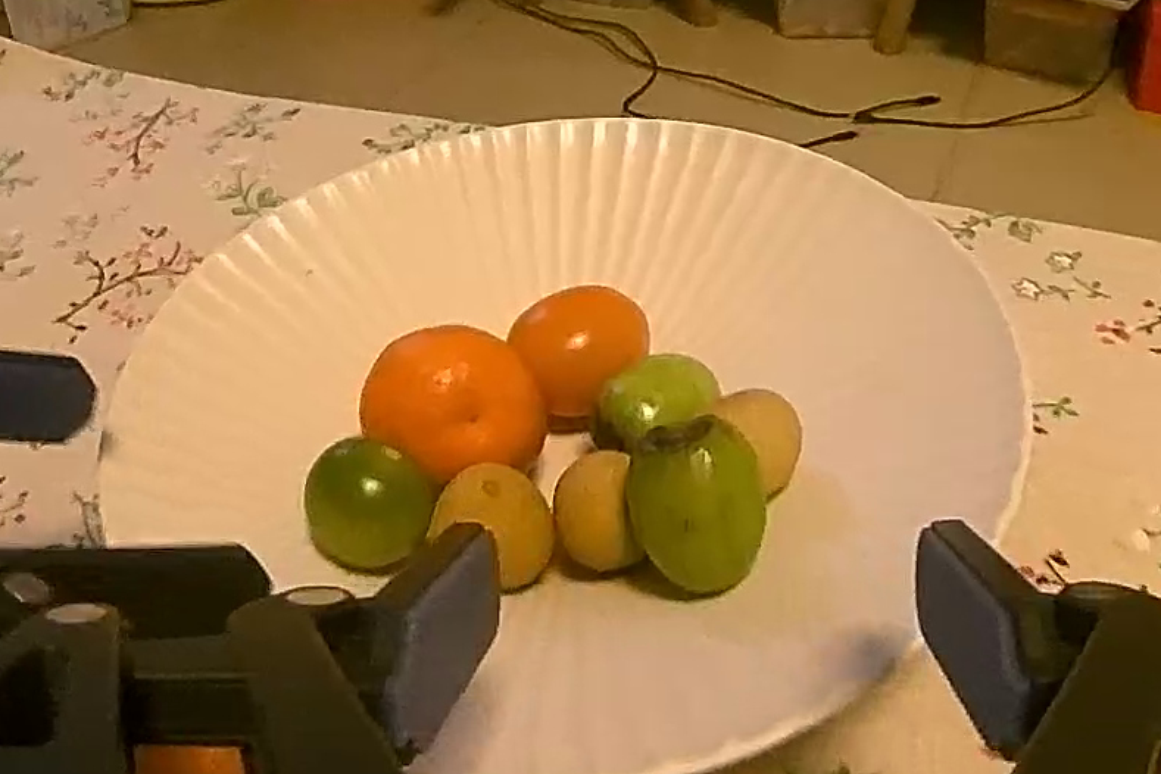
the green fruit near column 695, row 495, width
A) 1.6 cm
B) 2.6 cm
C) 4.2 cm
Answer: B) 2.6 cm
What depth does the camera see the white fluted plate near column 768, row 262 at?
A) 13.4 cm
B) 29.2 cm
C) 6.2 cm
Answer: B) 29.2 cm
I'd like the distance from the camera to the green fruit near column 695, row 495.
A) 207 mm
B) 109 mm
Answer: A) 207 mm
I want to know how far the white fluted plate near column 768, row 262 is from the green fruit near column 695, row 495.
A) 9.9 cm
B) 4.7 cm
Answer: A) 9.9 cm
